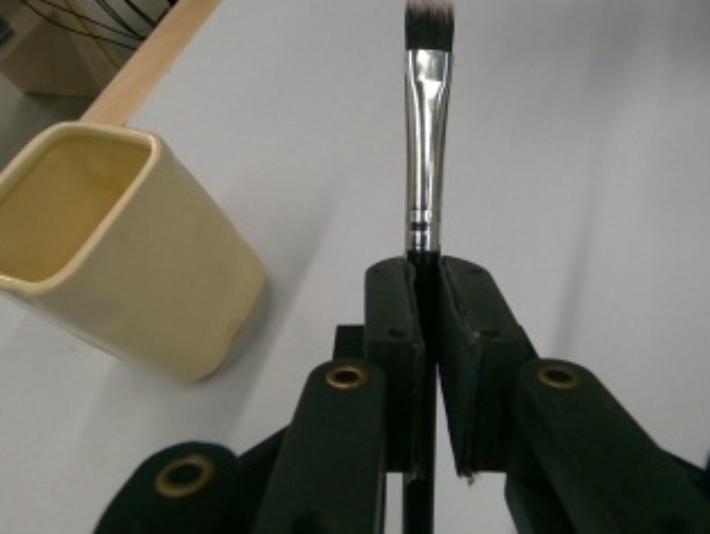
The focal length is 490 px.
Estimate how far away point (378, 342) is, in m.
0.077
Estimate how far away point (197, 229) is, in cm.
22.2
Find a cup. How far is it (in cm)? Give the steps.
Location: (96, 234)
Edge pixels: (69, 329), (167, 148)
Size in the image = √((167 − 69)² + (329 − 148)²) = 206 px
Physical size ≈ 8.1 cm
Depth = focal length × physical size / size in the image = 490 × 8.1 / 206 = 19.3 cm
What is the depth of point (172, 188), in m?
0.205
